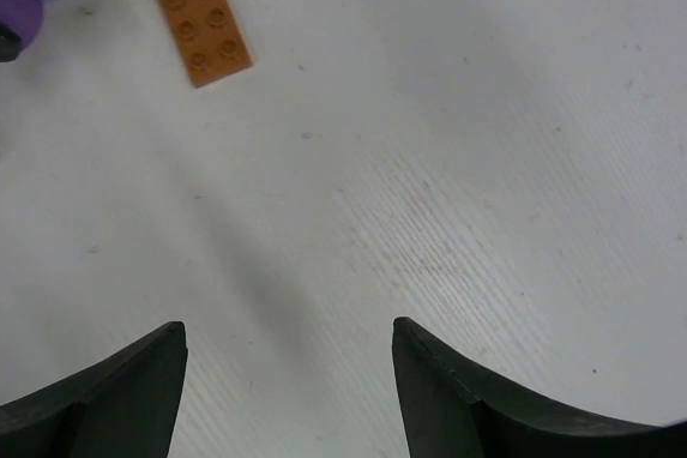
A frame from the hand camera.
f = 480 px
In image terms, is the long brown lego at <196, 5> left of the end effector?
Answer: Yes.
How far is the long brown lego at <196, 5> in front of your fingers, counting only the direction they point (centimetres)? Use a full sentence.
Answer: Along the gripper's pointing direction, the long brown lego at <196, 5> lies ahead of the fingertips by 16.5 cm.
